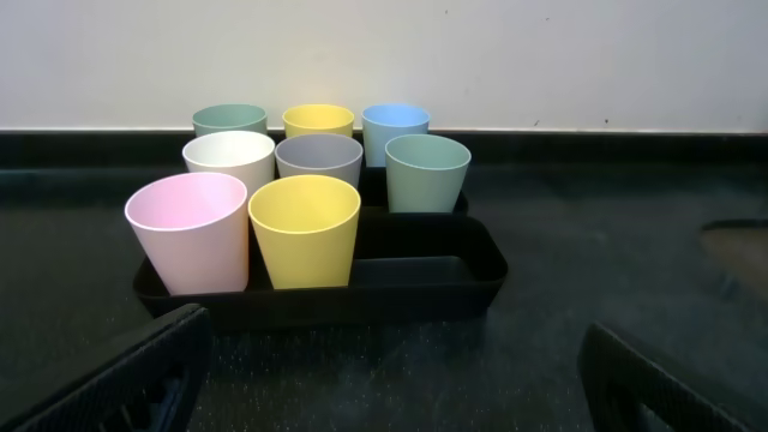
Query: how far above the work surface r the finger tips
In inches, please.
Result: About 5.5 in.
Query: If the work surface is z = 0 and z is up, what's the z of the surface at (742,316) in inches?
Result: About 0.0 in.
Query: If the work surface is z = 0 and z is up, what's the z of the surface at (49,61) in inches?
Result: About 4.9 in.
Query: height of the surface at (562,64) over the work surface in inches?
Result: About 5.2 in.
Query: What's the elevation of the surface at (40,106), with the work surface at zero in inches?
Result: About 2.9 in.
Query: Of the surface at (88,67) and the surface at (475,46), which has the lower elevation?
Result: The surface at (88,67).
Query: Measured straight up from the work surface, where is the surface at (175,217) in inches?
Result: About 2.6 in.
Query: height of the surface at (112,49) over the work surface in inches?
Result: About 5.5 in.
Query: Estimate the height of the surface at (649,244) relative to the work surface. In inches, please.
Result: About 0.0 in.
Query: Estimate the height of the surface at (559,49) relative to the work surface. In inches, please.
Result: About 5.9 in.
